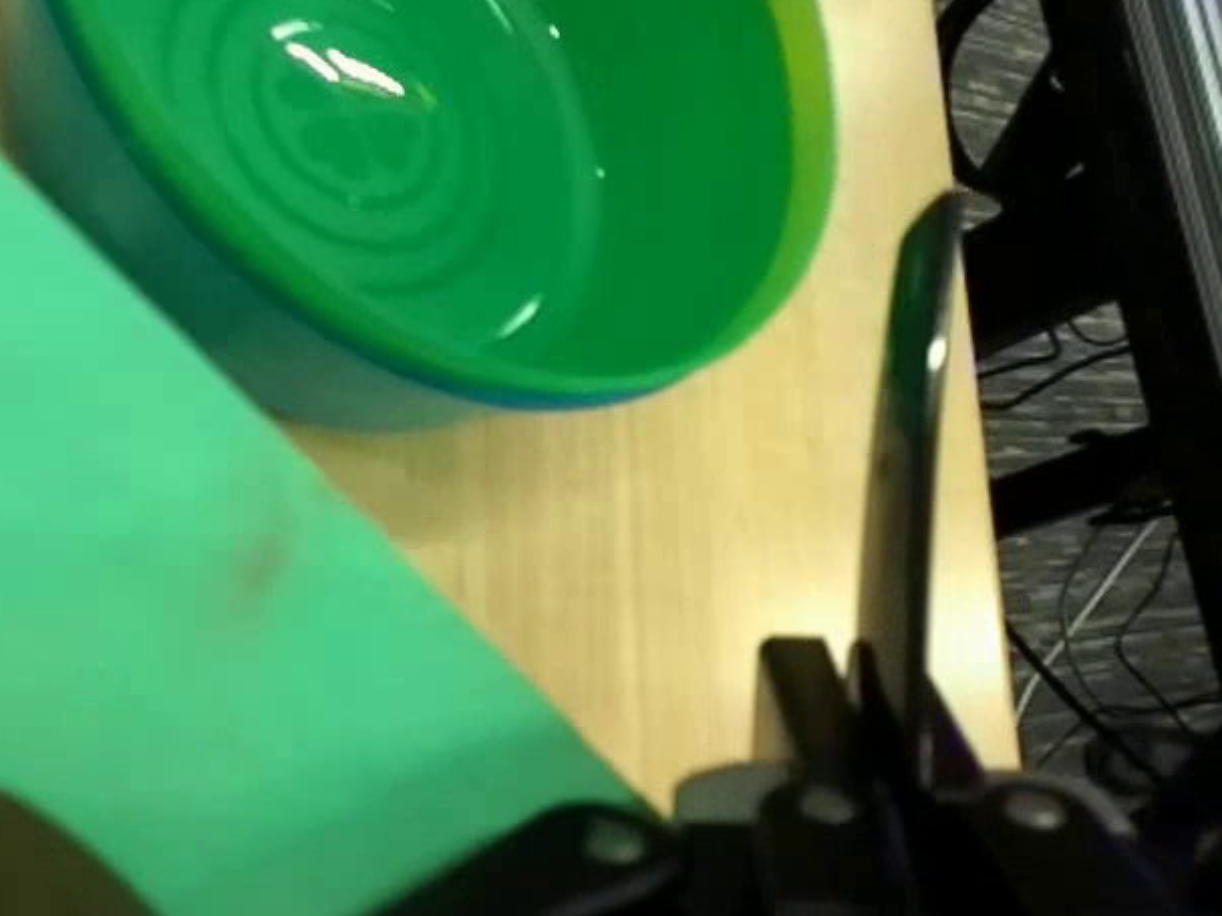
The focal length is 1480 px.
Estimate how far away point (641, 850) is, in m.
0.117
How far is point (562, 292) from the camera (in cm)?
24.0
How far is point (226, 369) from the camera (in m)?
0.205
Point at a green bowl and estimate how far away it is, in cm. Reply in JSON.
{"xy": [425, 85], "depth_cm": 24.1}
